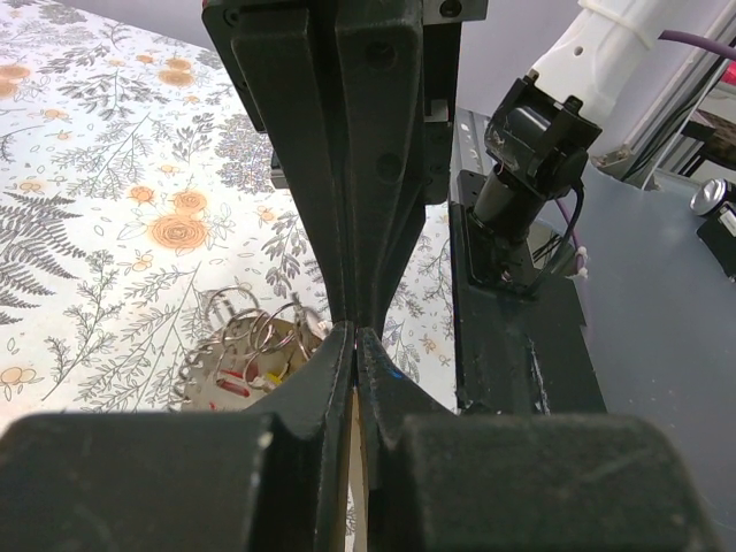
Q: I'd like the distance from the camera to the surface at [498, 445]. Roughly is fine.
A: Maybe 0.03 metres.
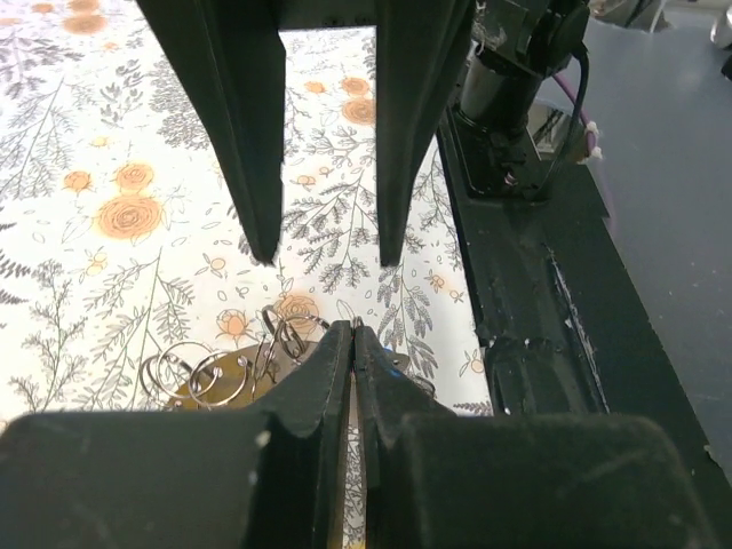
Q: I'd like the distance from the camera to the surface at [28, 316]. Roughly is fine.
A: Maybe 0.26 metres.
